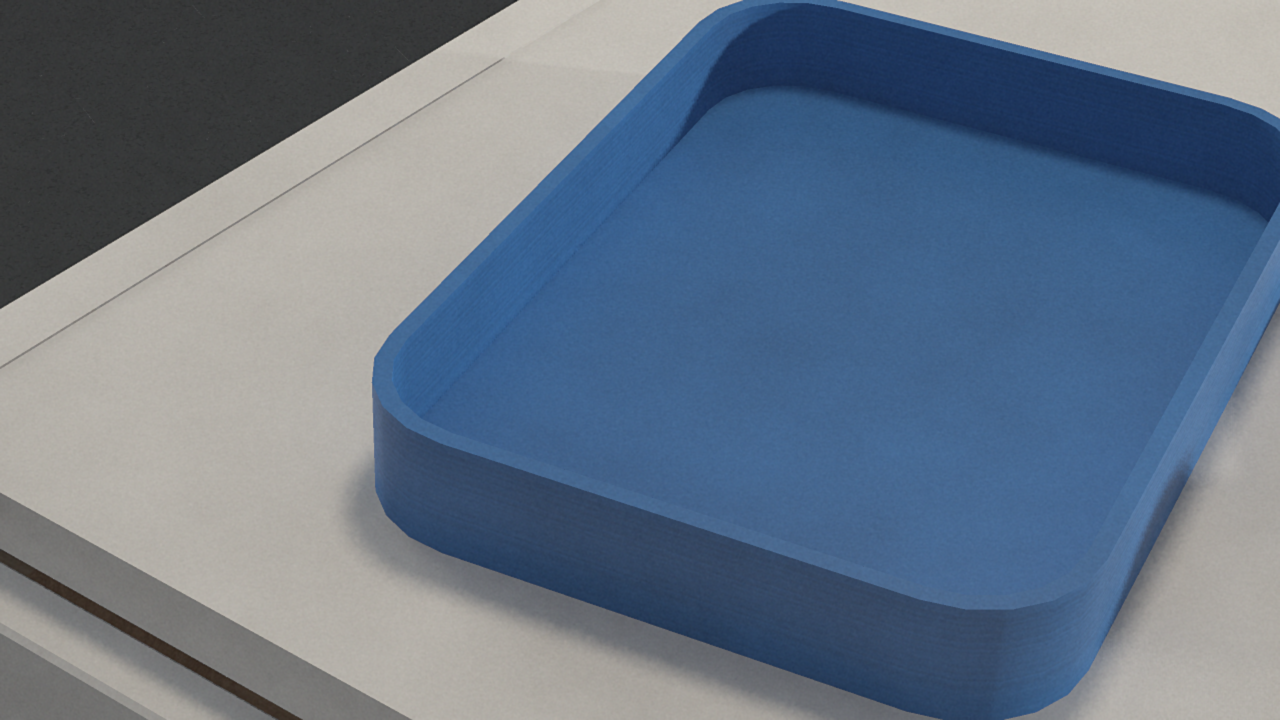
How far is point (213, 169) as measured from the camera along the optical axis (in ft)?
8.92

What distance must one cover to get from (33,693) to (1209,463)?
19.3 cm

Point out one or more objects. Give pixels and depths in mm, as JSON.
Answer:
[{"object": "tray", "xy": [848, 352], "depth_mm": 462}]

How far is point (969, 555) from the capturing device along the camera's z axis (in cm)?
41.9

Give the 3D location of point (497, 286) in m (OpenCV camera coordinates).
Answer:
(-0.024, -0.012, 0.456)

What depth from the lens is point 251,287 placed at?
1.567 ft

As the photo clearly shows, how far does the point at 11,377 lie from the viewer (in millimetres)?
454

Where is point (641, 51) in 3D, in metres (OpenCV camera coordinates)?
(0.000, -0.063, 0.551)

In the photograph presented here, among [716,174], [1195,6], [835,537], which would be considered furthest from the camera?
[1195,6]

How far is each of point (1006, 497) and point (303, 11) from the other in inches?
103.40

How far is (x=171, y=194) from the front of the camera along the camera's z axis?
2678mm

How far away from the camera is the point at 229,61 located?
9.499 feet

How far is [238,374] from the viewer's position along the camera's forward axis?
45.7cm

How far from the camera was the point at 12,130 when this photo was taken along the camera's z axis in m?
2.77

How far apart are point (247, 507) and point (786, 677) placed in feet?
0.30

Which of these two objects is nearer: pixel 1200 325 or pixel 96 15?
pixel 1200 325

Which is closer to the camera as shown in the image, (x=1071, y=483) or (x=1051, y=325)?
(x=1071, y=483)

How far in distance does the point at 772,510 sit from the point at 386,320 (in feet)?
0.28
